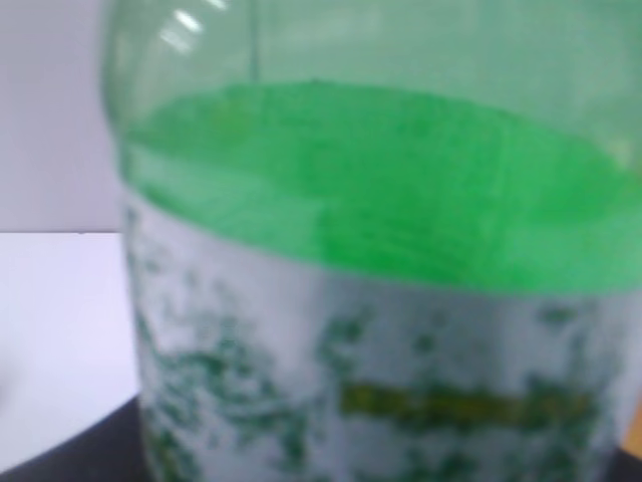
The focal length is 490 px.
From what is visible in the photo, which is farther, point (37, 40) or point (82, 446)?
point (37, 40)

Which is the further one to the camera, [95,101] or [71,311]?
[95,101]

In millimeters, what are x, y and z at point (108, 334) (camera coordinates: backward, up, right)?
(-259, -56, -113)

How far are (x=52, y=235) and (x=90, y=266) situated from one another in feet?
0.171

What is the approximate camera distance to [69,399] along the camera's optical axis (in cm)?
22.2

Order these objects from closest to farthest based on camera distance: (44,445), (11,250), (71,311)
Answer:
(44,445) < (71,311) < (11,250)

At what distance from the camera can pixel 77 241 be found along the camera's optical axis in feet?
1.098

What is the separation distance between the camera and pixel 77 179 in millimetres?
370

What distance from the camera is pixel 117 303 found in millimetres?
282

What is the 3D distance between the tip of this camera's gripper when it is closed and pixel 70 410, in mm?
156

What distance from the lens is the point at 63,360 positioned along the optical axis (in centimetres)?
24.1

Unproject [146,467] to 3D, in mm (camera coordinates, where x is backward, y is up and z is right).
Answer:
(-64, -31, -23)

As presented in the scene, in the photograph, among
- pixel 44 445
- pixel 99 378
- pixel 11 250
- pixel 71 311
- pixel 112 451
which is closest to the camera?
pixel 112 451

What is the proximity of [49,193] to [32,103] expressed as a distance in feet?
0.219

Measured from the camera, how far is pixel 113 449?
0.222 ft

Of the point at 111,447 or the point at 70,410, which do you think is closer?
the point at 111,447

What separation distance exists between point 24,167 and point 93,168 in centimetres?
4.7

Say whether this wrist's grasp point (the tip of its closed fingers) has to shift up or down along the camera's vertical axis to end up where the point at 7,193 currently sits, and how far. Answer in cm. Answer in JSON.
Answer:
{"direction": "up", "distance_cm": 5.7}

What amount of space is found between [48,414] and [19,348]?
0.049 m

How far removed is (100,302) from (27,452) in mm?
97

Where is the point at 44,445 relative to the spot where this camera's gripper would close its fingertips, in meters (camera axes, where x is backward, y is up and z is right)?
(-0.081, -0.056, -0.115)

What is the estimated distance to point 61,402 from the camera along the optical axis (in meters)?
0.220

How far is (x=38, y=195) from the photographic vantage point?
1.214ft

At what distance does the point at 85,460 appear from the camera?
64 mm

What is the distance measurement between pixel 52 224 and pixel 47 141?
0.066 m

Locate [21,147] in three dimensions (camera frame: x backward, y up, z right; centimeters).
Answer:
(-35.3, 5.7, -21.5)

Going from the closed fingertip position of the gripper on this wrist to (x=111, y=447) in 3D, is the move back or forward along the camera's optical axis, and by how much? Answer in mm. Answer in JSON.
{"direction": "back", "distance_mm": 52}
